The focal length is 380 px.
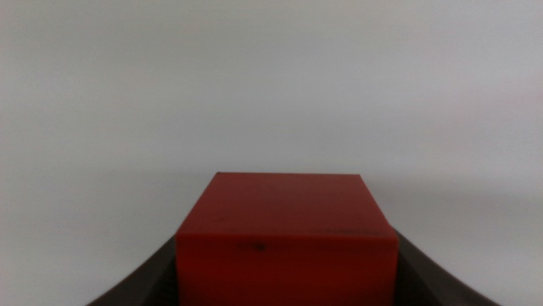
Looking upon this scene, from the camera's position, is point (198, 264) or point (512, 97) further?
point (512, 97)

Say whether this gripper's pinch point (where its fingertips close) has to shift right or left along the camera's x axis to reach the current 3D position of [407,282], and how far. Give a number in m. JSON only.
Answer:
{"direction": "right", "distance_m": 0.024}

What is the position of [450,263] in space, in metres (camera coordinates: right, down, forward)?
(0.090, 0.055, 0.193)

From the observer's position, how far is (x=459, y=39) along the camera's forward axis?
0.586 ft

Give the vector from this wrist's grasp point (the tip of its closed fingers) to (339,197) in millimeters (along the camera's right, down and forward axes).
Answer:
(15, -17, 4)

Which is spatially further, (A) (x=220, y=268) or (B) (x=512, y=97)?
(B) (x=512, y=97)

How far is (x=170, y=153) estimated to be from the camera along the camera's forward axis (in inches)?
7.78

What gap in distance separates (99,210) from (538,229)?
0.732ft

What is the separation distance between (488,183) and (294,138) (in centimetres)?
9.8

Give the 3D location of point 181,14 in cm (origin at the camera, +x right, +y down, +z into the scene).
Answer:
(-4.4, -6.8, 19.0)

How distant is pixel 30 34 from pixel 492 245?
25.1cm

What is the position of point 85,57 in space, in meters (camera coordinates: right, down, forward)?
(-0.094, -0.048, 0.195)

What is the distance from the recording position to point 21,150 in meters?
0.203

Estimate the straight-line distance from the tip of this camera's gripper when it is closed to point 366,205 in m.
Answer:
0.027

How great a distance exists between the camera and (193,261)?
9.2cm

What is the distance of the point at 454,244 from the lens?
0.641ft

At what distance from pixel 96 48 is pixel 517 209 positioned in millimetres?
223

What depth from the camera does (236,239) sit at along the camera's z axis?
0.092 meters

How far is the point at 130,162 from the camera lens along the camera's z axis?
0.658ft

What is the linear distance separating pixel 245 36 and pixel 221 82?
25mm

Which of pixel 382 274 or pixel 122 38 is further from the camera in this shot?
pixel 122 38

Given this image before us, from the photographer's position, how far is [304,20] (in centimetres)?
18.7

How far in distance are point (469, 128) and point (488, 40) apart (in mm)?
41

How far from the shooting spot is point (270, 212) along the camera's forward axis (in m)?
0.106

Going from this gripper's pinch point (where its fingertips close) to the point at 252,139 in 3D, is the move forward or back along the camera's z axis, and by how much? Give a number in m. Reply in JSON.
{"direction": "forward", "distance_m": 0.077}
